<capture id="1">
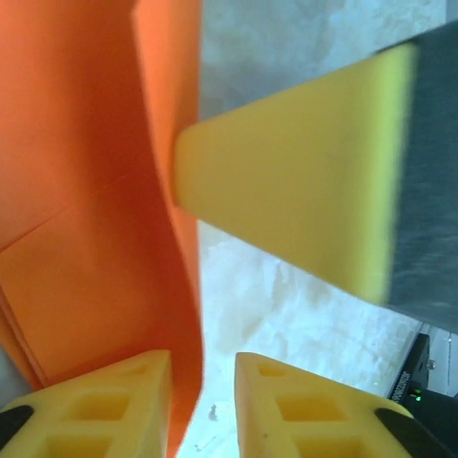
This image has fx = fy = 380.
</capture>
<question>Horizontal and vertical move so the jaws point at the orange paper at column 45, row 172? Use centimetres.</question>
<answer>3.2 to the left and 5.0 up</answer>
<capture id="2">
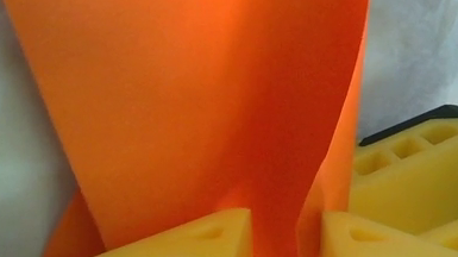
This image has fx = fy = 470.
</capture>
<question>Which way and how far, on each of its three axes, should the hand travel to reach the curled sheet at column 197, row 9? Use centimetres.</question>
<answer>1.7 to the left, 4.1 up and 1.6 forward</answer>
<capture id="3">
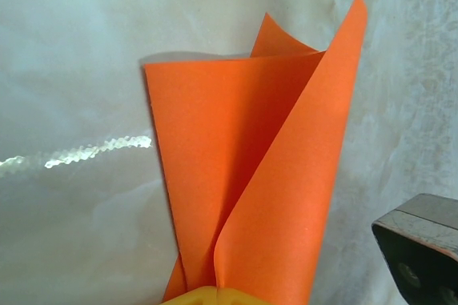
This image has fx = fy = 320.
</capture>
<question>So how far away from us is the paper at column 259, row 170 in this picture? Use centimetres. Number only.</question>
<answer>8.8</answer>
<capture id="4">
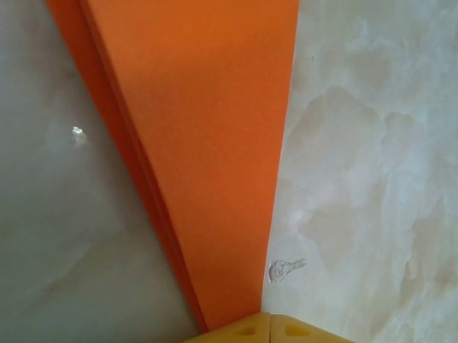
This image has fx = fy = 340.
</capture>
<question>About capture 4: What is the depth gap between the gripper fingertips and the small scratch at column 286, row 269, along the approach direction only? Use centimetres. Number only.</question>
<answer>1.0</answer>
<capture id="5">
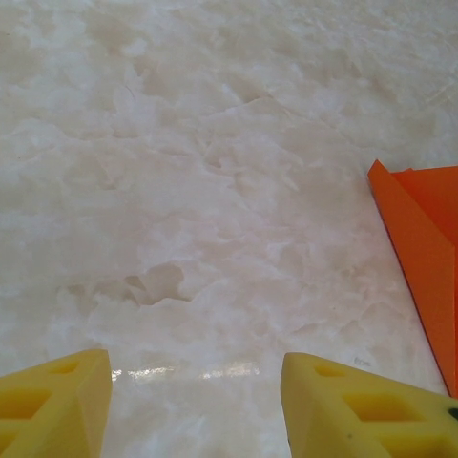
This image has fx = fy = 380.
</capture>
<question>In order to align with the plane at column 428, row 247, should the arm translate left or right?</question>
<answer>right</answer>
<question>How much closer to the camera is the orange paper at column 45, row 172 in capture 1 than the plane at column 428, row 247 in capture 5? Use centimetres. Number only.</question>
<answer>20.9</answer>
